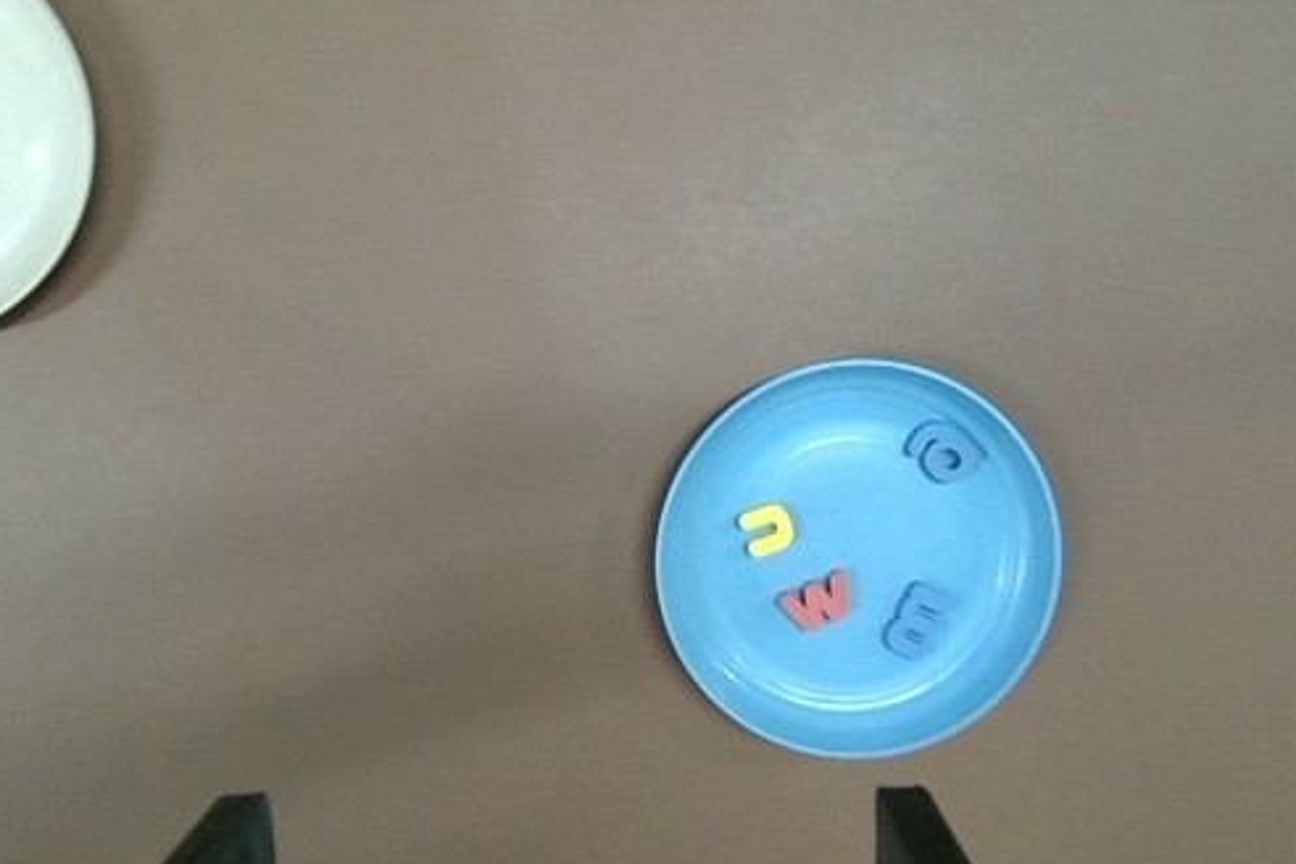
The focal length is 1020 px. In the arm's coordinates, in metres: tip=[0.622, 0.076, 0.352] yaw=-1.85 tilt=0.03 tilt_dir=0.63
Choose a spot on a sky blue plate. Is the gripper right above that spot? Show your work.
Sky blue plate: at (854, 633)
Where the gripper would land: (635, 483)
Gap right in the picture ~ 0.111 m
Gap up in the picture ~ -0.078 m
Picture right, in the arm's axes = (cos(yaw), sin(yaw)) = (cos(-1.85), sin(-1.85)) = (-0.276, -0.961)
Picture up, in the arm's axes = (-sin(yaw), cos(yaw)) = (0.961, -0.276)
Move = gap right * picture right + gap up * picture up = 0.111 * (-0.276, -0.961) + (-0.078) * (0.961, -0.276) = (-0.106, -0.085) m
New position = tip + move = (0.622, 0.076) + (-0.106, -0.085) = (0.516, -0.009) m
Length of the move = sqrt((-0.106)**2 + (-0.085)**2) = 0.136 m
Lined up (within 0.02 m)? 0.136 >= 0.02, so no
